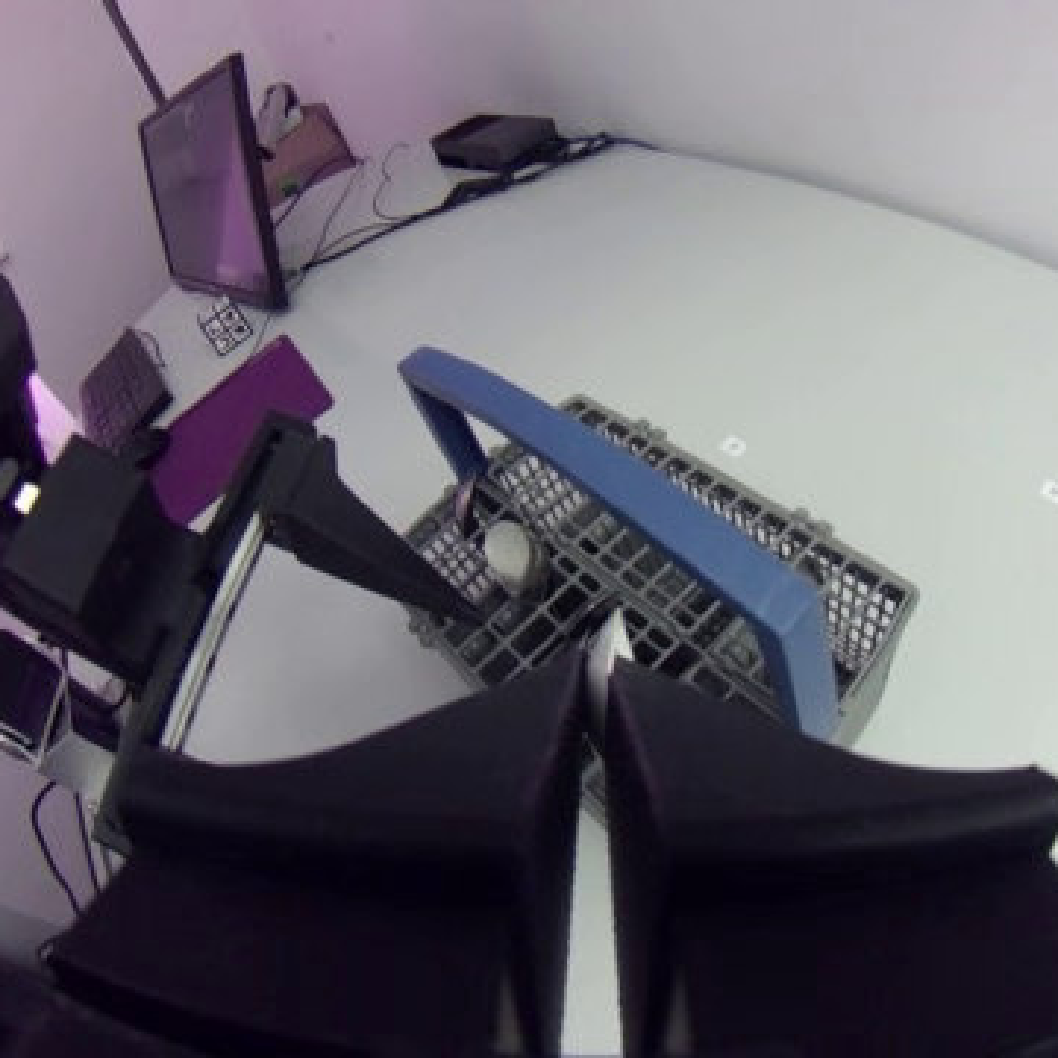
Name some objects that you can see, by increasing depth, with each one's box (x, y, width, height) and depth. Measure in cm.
purple laptop: [150, 335, 185, 188]; 69.3 cm
black computer mouse: [118, 426, 52, 44]; 69.7 cm
black computer monitor: [141, 53, 147, 256]; 81.1 cm
black keyboard: [82, 329, 91, 121]; 85.2 cm
brown box: [264, 103, 89, 103]; 188.6 cm

